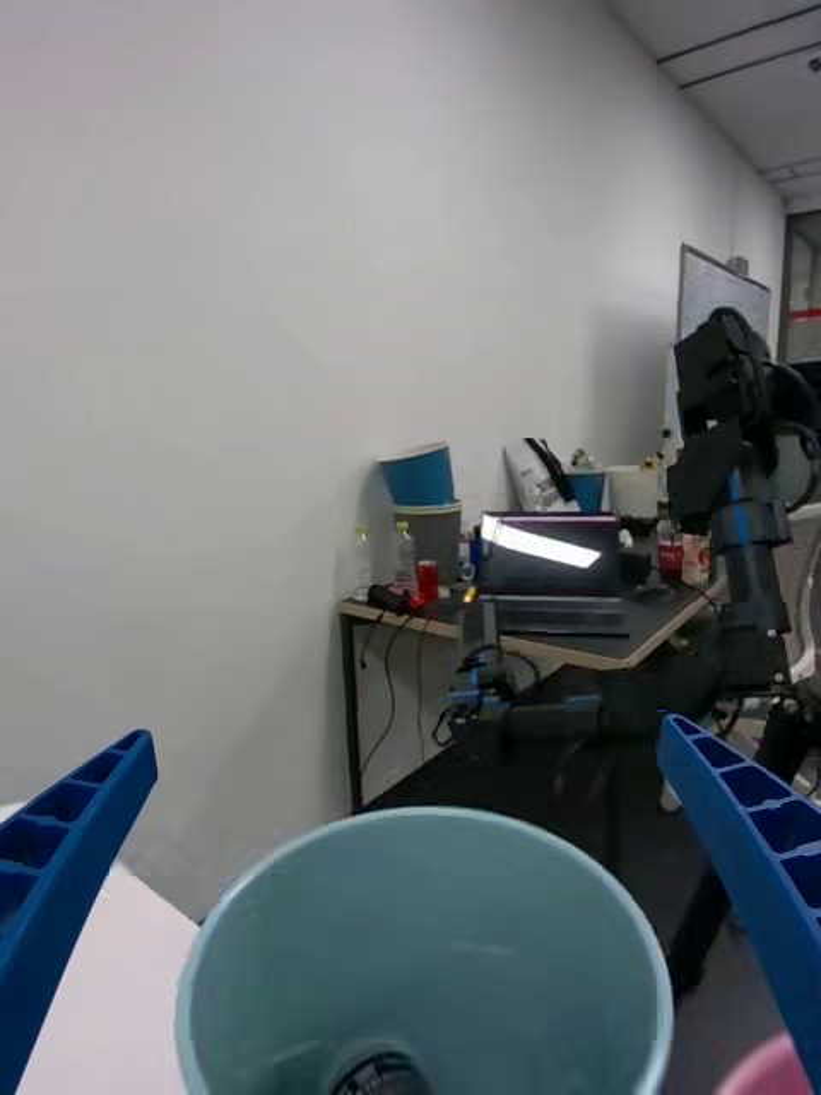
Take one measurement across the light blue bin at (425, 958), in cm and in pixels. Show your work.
Real size ≈ 16.2 cm
Edge pixels: (192, 951), (661, 951)
Size in the image = 661 - 192 = 469 px
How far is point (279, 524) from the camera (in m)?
1.646
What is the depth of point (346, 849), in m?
0.301
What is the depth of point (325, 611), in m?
1.804
